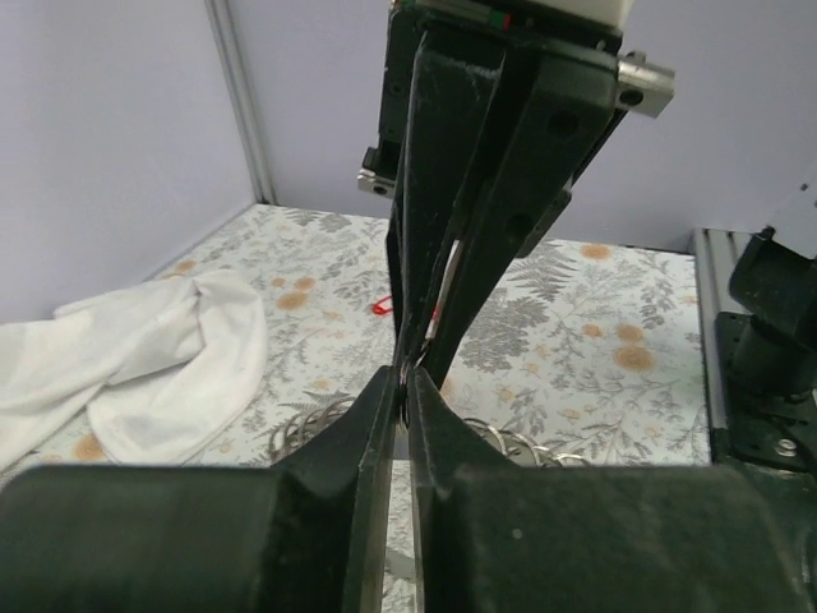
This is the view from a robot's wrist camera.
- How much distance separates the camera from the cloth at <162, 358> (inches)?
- Approximately 20.3in.
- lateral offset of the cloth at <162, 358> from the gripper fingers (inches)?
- Left: 10.1in.
